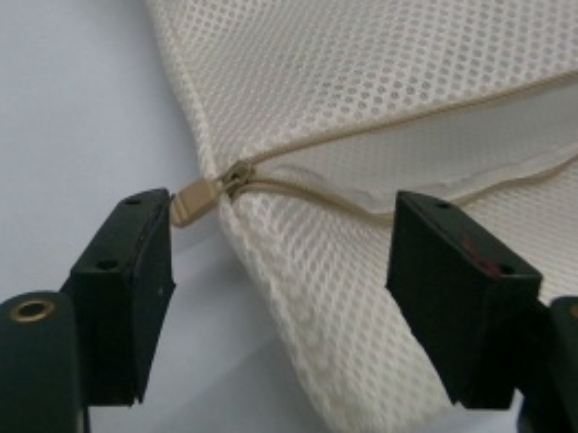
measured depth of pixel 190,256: 15 centimeters
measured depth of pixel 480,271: 8 centimeters
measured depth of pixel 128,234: 8 centimeters
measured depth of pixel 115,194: 16 centimeters
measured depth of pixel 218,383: 13 centimeters
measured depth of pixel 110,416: 12 centimeters
